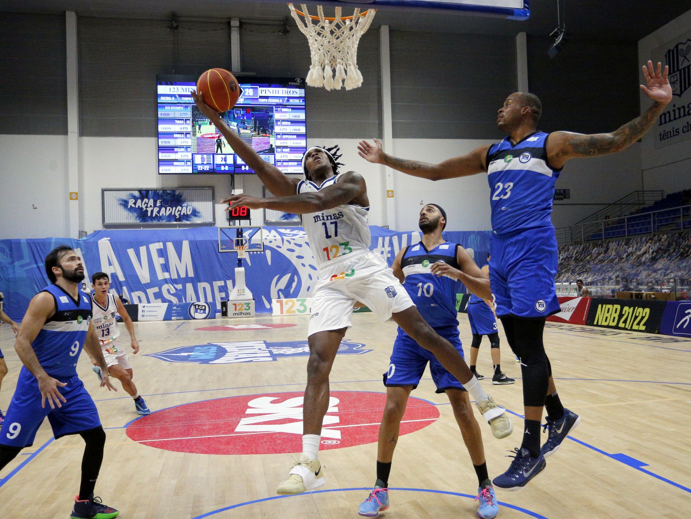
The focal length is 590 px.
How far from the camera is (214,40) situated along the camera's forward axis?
23.9 m

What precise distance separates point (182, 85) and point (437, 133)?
34.4ft

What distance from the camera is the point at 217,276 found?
22.4 meters

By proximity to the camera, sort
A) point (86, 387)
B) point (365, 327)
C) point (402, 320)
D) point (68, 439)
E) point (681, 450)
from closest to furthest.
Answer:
point (402, 320)
point (681, 450)
point (68, 439)
point (86, 387)
point (365, 327)

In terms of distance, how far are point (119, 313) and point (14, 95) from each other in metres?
20.2

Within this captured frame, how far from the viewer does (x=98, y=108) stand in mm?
22881

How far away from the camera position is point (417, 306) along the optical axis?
397cm

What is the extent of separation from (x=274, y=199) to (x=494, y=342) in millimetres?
5647

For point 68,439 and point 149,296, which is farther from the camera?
point 149,296

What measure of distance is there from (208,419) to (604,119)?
25.7 m

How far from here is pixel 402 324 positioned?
11.4ft

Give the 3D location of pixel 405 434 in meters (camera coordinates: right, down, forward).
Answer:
(0.53, 1.55, 5.18)

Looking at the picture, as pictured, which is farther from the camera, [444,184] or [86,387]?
[444,184]

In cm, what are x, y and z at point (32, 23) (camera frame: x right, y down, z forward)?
(-1193, -897, 2276)

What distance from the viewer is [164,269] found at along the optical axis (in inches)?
867

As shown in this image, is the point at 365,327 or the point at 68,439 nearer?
the point at 68,439

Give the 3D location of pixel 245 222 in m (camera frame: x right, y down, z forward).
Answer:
(-3.91, -1.42, 23.07)

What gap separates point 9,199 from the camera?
2249 cm

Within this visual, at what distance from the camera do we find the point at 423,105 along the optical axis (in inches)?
987

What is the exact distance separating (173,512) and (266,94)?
67.9 ft

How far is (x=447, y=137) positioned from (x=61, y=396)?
76.7 feet

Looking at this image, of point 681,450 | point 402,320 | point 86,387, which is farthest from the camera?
point 86,387

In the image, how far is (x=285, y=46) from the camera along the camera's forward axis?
24.2 meters
